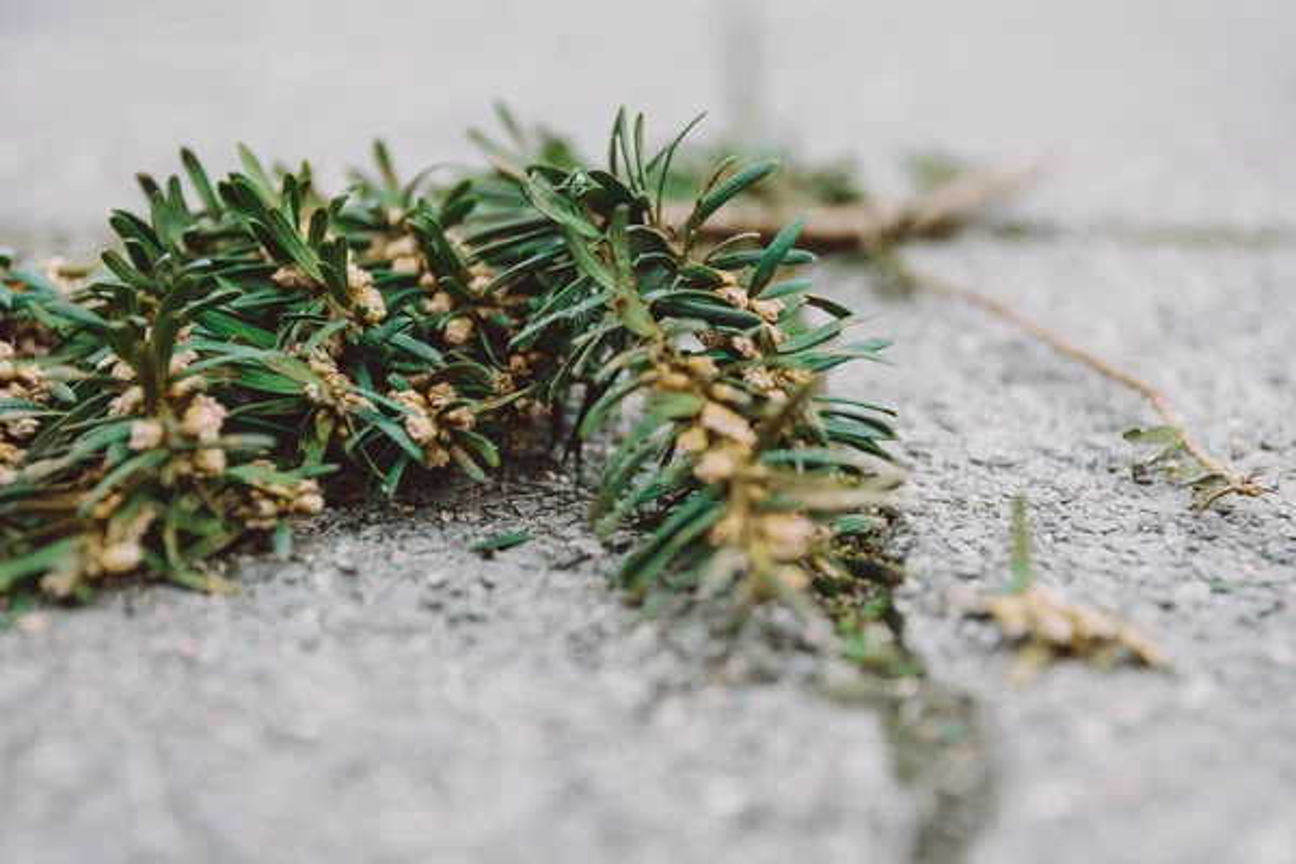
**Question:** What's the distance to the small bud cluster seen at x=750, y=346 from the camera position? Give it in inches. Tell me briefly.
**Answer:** Along the camera's viewing axis, the small bud cluster seen at x=750, y=346 is 12.0 in out.

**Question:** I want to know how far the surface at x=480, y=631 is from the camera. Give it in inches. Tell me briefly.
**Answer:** The surface at x=480, y=631 is at a depth of 11.3 in.

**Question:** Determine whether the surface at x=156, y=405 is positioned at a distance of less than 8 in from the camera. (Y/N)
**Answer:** N

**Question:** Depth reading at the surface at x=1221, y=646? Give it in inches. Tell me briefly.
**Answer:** The surface at x=1221, y=646 is at a depth of 11.0 in.

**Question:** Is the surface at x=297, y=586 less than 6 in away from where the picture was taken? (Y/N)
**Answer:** N

